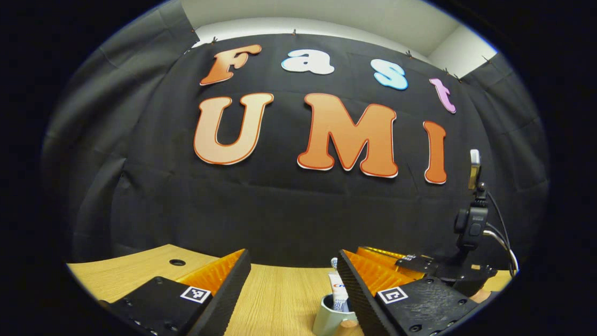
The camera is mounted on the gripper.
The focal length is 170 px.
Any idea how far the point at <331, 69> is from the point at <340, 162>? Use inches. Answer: Around 22 inches, point to point.
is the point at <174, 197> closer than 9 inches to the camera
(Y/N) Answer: N
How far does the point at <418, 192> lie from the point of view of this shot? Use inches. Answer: About 24 inches.
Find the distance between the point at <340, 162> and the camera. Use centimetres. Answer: That's 61 centimetres.
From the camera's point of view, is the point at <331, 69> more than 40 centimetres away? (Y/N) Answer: Y
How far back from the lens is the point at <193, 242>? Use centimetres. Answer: Somewhere near 56 centimetres.
